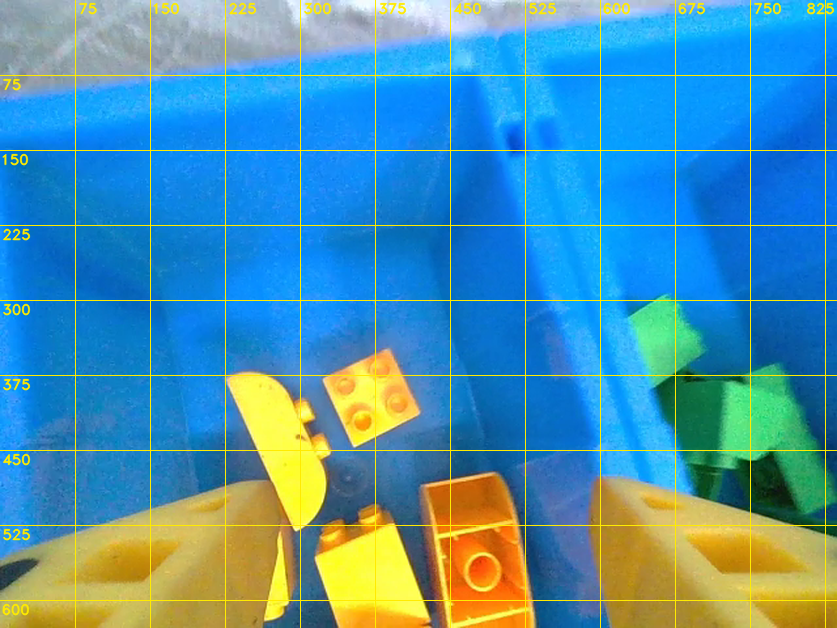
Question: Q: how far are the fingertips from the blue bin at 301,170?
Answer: 0.129 m

